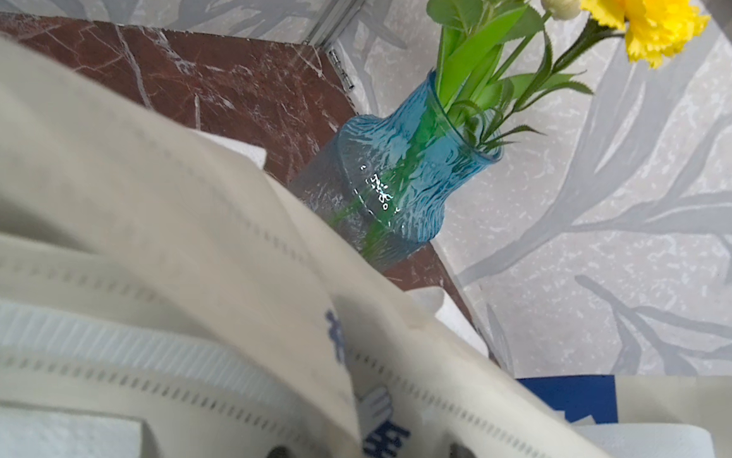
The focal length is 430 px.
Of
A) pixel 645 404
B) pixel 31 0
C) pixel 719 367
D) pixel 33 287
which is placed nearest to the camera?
pixel 33 287

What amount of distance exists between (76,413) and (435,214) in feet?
1.029

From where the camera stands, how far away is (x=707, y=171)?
40.7 centimetres

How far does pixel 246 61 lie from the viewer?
1.597ft

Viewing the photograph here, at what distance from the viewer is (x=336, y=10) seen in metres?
0.582

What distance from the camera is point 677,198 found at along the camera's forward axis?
1.401 ft

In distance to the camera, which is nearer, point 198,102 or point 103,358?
point 103,358

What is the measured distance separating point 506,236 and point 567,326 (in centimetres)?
12.4

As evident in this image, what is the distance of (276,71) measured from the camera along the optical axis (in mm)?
511

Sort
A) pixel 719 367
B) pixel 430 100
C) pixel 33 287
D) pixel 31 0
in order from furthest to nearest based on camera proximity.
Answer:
pixel 719 367
pixel 31 0
pixel 430 100
pixel 33 287

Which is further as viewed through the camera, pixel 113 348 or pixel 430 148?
pixel 430 148

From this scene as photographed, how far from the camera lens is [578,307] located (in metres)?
0.508

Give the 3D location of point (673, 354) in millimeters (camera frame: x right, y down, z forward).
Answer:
(332, 126, 459)

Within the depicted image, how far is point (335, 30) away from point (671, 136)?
0.435 meters

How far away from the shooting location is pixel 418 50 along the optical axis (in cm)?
55.6

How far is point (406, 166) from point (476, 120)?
62 millimetres

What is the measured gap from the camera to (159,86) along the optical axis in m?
0.396

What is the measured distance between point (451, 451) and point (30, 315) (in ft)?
0.265

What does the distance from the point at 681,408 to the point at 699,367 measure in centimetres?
27.8

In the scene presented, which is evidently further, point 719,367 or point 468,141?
point 719,367

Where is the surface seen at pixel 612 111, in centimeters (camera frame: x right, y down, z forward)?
(25.9, -11.5, 44.4)

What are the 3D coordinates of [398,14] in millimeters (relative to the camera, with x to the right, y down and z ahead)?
(44, -265, 561)

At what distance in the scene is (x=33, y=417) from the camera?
0.238 ft
